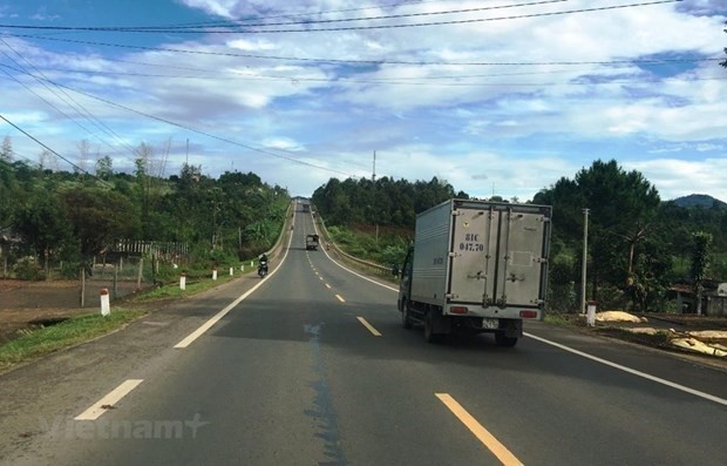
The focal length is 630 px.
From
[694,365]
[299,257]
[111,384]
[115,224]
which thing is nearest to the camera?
[111,384]

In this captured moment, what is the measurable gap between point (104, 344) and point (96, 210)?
5169cm

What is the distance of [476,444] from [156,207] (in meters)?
78.6

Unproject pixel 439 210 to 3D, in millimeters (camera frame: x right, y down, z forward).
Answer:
(1544, -455, 12766)

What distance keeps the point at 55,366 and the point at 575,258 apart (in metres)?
44.5

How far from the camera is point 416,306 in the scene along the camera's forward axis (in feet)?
48.0

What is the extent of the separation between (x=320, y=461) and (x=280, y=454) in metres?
0.39

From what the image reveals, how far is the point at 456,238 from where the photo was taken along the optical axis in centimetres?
1186

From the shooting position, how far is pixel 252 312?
18391 millimetres

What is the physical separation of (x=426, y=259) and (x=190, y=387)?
6.94 metres

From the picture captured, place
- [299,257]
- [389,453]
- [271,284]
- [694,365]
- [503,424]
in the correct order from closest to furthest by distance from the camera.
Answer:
[389,453] < [503,424] < [694,365] < [271,284] < [299,257]

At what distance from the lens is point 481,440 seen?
5.84 meters

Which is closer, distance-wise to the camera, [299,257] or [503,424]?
[503,424]

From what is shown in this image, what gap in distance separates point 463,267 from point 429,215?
2.18 metres

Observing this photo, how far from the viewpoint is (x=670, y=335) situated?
1534 centimetres

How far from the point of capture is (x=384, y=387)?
320 inches

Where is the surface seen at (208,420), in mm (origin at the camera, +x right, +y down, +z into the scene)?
(-1582, 1910, 6367)

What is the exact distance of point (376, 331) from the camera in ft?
47.9

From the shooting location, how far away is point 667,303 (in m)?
44.6

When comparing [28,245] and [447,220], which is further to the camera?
[28,245]

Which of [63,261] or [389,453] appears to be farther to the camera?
[63,261]

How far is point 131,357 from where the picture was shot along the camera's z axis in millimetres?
10086

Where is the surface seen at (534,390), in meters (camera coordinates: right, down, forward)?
(2.26, 2.08, 8.27)
